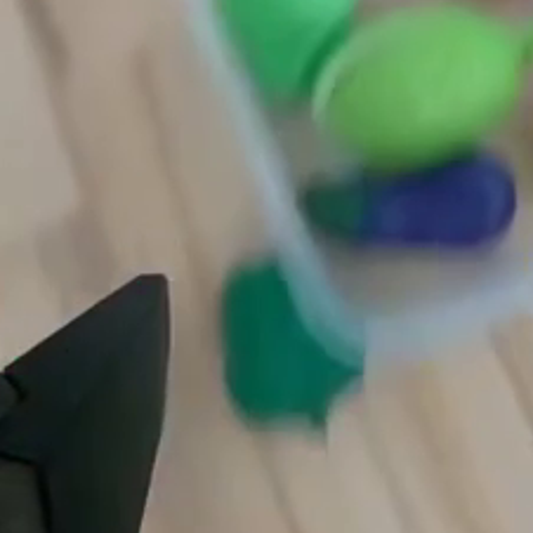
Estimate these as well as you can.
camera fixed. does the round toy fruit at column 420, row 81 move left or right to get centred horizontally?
left
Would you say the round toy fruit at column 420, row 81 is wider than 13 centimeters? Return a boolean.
false
